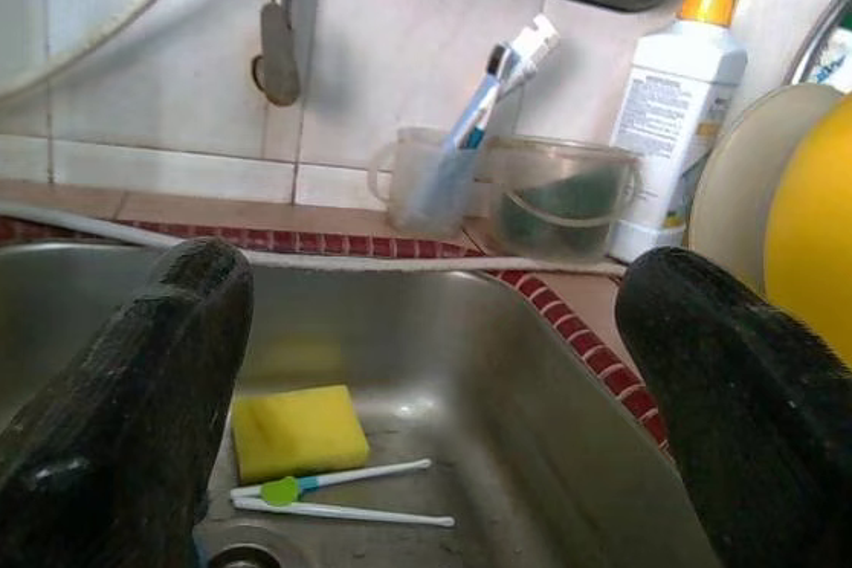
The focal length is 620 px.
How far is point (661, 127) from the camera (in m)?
0.495
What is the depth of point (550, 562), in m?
0.383
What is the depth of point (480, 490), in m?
0.451
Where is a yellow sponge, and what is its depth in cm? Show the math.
Position in the image: (300, 429)
Edges: (234, 440), (361, 421)
Size in the image = √((361 − 234)² + (440 − 421)²) = 128 px
Physical size ≈ 9.5 cm
Distance = focal length × physical size ÷ size in the image = 620 × 9.5 ÷ 128 = 46.0 cm
